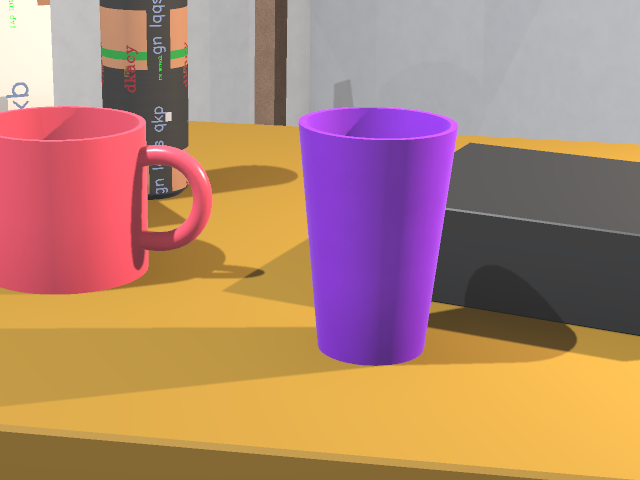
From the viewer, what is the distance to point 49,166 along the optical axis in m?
0.63

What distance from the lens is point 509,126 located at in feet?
12.72

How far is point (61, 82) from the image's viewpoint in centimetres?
382.9

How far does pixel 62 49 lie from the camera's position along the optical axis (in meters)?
3.81

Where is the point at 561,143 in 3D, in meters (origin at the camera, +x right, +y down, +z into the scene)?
(0.182, -0.073, 0.994)

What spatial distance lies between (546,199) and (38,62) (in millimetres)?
277

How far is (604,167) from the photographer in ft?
2.35

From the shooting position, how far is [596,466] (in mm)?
481

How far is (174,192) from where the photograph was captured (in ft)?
2.69

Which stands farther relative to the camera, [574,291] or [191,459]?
[574,291]

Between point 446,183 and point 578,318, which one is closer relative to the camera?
point 446,183

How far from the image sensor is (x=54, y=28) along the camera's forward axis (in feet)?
12.38

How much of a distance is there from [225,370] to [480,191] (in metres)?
0.18

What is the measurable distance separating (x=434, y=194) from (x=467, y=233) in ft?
0.28

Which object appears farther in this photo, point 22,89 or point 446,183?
point 22,89

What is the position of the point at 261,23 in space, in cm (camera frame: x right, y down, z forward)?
(-15.0, -55.5, 338.4)

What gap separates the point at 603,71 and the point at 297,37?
3.917 feet
